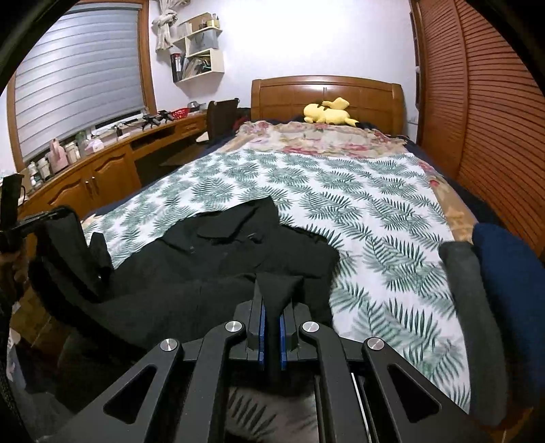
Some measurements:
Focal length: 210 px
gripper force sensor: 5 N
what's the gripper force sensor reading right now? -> 5 N
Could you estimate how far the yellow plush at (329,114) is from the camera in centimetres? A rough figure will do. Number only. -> 147
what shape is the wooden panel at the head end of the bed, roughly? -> roughly rectangular
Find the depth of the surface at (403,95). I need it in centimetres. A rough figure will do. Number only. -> 134
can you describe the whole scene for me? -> it's a bedroom with a big bed covered in a white sheet with a green leafy pattern, and a dark garment is spread out on it. there's a wooden counter with clutter under a window on the left, and slatted wooden doors on the right. black gripper parts show at the bottom of the view.
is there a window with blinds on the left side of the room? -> yes, there is
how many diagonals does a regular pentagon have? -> a regular pentagon has five diagonals.
